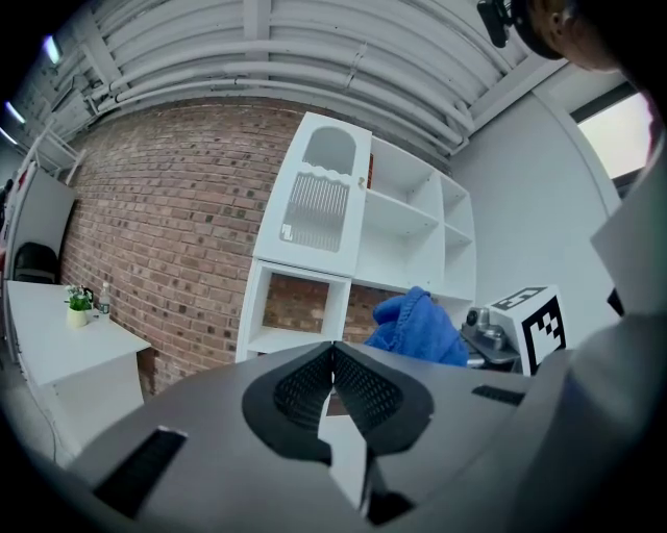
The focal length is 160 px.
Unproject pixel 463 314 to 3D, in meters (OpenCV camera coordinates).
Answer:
(0.692, 0.262, 0.681)

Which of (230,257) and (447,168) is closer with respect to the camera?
(230,257)

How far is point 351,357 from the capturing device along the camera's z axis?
8.4 cm

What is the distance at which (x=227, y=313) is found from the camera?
2.139 ft

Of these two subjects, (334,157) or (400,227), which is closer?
(334,157)

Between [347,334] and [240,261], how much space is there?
2.142 feet

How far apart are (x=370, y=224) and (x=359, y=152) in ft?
1.151

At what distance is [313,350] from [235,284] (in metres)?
0.741

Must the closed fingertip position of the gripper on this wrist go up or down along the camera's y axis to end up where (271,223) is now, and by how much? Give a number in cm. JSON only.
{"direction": "up", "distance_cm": 17.8}

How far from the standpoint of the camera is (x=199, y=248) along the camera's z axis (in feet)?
2.124

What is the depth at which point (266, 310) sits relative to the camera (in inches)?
27.56

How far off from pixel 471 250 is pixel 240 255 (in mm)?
1214

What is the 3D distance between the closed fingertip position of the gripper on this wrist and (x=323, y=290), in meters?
0.676

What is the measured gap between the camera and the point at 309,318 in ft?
2.449

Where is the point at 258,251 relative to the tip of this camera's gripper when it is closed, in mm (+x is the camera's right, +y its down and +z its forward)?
(-216, -94, 307)

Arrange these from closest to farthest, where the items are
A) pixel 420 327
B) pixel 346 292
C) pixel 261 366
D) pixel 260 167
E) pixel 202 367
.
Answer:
pixel 261 366
pixel 420 327
pixel 346 292
pixel 202 367
pixel 260 167

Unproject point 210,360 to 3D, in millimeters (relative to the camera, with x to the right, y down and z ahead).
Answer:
(-615, 475, 597)

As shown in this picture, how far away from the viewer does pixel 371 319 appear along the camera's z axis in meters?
0.830

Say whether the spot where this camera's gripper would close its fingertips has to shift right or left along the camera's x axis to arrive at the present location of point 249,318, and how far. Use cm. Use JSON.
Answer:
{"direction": "left", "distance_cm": 24.4}

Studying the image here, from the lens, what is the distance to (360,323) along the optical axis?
810 millimetres

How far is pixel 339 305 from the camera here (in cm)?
50.2

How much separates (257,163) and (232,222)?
0.382 meters

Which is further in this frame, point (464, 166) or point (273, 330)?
point (464, 166)

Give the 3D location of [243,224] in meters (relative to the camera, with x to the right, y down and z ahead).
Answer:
(-0.451, -0.210, 0.717)

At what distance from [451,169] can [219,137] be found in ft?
6.586

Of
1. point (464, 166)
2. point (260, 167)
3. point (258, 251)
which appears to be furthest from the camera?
point (464, 166)

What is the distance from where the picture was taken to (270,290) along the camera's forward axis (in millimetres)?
716
